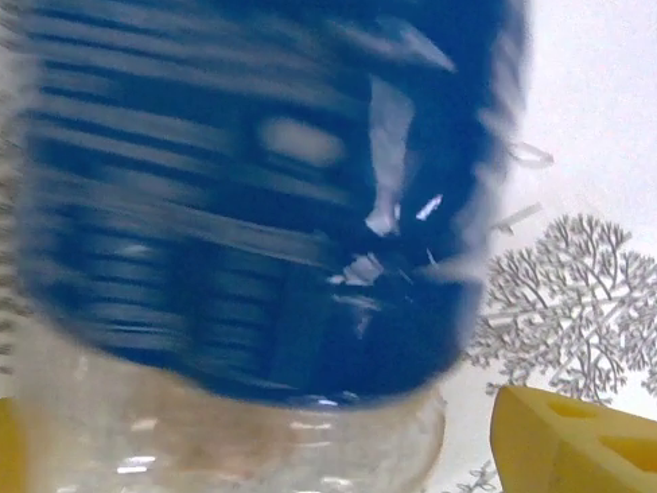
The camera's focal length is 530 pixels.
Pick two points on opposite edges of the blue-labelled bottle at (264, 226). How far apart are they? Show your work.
Real span ≈ 10.1 cm
Edges: (19, 226), (489, 226)
Apparent span = 489 − 19 = 470 px
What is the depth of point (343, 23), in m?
0.096
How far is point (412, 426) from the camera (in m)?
0.128
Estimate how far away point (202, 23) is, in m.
0.095
